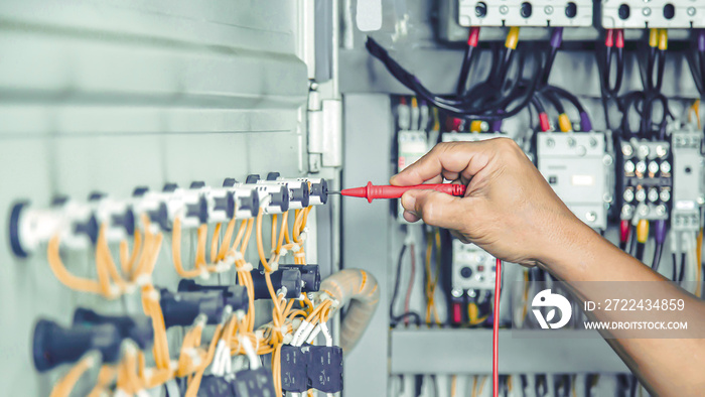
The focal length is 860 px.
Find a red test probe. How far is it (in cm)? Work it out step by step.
Location: (399, 190)
Opposite edges: (328, 193), (464, 187)
Size in the image = sqrt((464 - 328)^2 + (193 - 187)^2) = 136 px
Actual size: about 10.5 cm
Depth = focal length * actual size / size in the image = 860 * 10.5 / 136 = 66.4 cm
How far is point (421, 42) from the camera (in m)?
0.877
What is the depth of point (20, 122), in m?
0.418
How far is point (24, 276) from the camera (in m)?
0.423
